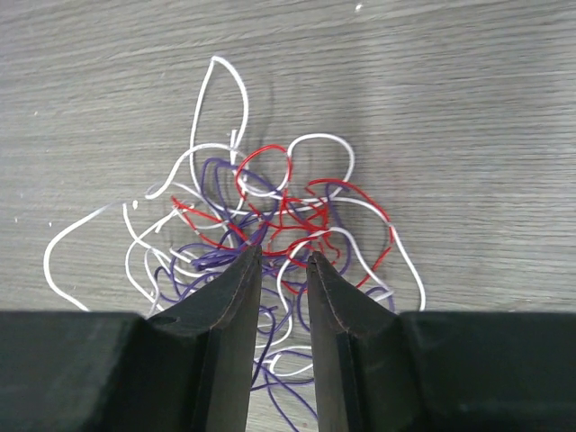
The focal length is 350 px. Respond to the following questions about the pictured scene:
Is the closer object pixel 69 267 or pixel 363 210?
pixel 363 210

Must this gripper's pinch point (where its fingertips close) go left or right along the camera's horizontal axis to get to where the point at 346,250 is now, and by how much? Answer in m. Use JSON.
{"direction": "right", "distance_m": 0.034}

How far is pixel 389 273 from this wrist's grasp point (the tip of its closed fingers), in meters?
0.07

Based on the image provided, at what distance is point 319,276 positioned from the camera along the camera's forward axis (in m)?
0.11

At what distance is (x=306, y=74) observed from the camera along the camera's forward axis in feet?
0.59

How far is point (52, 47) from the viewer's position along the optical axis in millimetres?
223

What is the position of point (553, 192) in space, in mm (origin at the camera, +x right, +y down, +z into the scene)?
(119, -11, 157)

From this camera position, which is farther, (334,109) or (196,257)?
(196,257)

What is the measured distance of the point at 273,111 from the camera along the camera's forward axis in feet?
0.62

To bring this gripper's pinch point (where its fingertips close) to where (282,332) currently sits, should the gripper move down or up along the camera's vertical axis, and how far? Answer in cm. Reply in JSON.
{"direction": "down", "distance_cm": 5.3}

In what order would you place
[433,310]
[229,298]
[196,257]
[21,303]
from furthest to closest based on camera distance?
1. [21,303]
2. [196,257]
3. [433,310]
4. [229,298]

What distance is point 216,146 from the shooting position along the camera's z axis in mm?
200

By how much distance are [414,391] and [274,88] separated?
6.83 inches

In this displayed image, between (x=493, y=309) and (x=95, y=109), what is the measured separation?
0.844ft

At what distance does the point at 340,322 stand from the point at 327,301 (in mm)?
17

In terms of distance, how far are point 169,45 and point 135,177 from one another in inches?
3.25

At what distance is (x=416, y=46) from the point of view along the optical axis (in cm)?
16.2

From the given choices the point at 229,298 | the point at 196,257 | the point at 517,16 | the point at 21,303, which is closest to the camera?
the point at 229,298

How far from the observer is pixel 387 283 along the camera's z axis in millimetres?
189

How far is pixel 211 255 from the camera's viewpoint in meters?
0.21

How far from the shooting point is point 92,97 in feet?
0.73

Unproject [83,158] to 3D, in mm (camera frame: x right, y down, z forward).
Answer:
(-138, -38, 234)

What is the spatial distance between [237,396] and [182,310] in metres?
0.03

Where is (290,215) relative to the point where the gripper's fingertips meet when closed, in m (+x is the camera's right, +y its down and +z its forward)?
(0.003, -0.018, 0.047)

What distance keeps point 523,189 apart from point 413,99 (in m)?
0.07

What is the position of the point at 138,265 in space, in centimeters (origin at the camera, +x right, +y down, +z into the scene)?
(-10.3, 3.4, 23.8)
